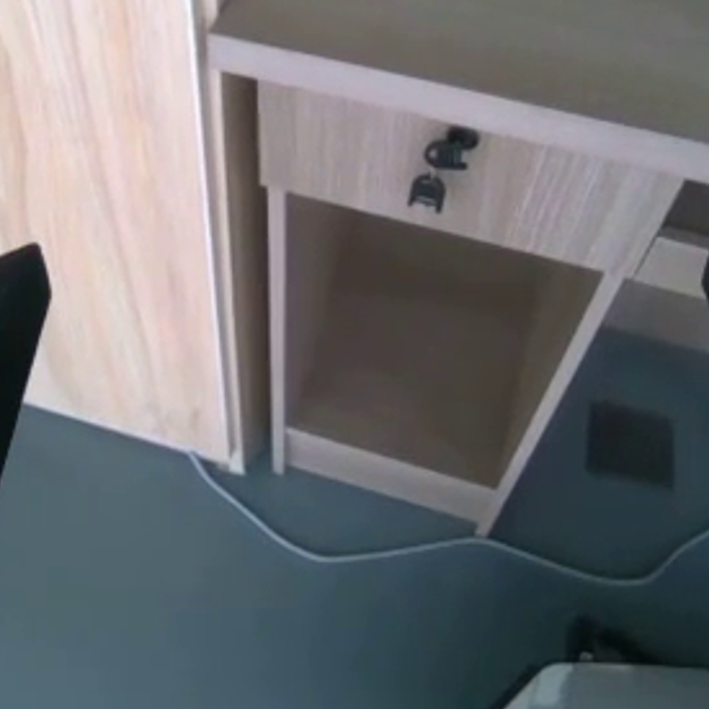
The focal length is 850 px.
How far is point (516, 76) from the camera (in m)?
0.551
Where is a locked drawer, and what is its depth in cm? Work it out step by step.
Location: (565, 207)
Edge pixels: (261, 131), (659, 228)
Apparent size = √((659 − 261)² + (228 − 131)²) = 410 px
Actual size ≈ 29.6 cm
Distance from the camera = focal length × actual size ÷ apparent size = 850 × 29.6 ÷ 410 = 61.4 cm
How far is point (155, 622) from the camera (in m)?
1.046
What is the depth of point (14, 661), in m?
1.016
